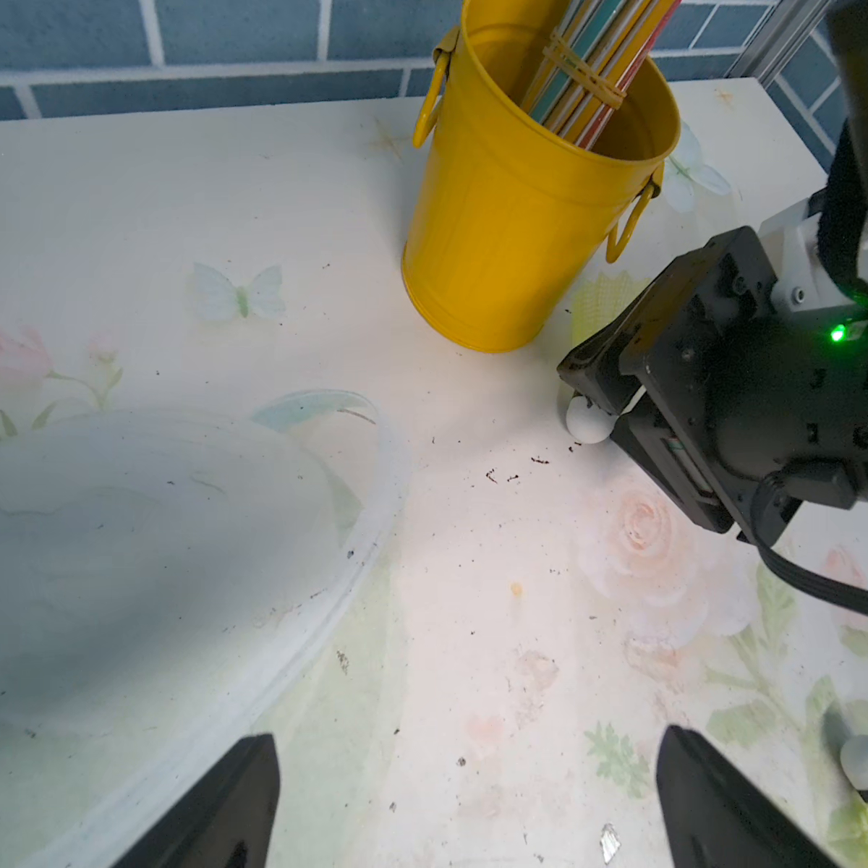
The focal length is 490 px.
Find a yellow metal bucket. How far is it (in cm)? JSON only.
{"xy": [510, 225], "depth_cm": 20.2}
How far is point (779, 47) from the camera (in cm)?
49.3
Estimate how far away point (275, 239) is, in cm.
25.3
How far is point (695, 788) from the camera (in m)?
0.078
